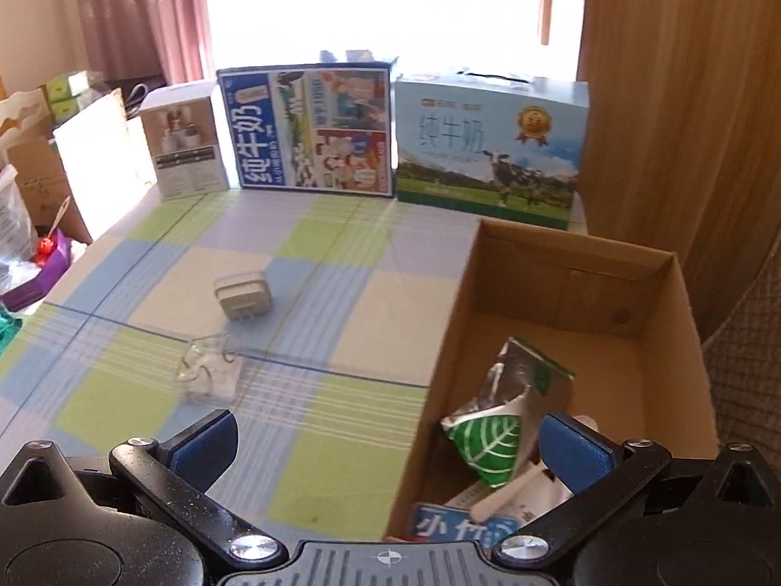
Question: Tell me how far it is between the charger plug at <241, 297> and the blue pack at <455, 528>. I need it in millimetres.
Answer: Approx. 341 mm.

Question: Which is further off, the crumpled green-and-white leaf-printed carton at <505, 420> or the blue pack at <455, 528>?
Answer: The crumpled green-and-white leaf-printed carton.

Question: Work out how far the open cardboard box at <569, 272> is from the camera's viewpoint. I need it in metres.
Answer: Approx. 0.456 m.

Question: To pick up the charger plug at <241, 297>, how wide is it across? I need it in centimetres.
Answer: Approx. 6.3 cm.

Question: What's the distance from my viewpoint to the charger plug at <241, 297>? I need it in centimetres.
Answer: Approx. 50.5 cm.

